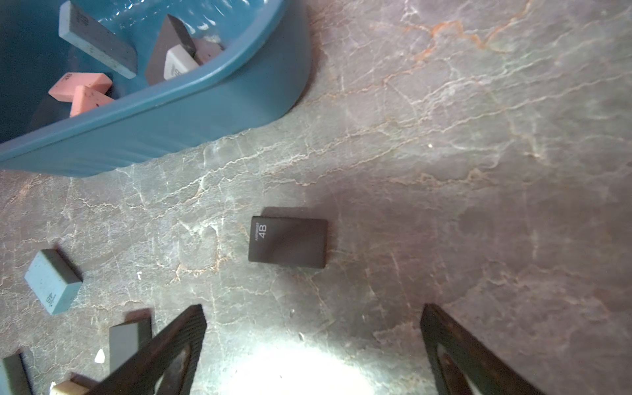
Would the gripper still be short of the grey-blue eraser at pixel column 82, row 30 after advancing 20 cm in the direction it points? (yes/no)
no

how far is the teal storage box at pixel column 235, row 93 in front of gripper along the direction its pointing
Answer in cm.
about 4.5 cm

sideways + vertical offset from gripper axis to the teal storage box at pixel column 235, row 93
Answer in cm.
left 3.5 cm, then up 8.1 cm

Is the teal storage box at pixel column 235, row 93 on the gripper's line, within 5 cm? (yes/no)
no

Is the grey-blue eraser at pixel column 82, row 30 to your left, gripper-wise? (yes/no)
yes

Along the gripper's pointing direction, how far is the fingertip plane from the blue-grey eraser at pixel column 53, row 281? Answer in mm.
about 55 mm

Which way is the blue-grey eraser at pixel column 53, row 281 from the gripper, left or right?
left

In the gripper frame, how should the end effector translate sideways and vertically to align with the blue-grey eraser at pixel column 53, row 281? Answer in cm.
left 19.3 cm, then down 4.0 cm

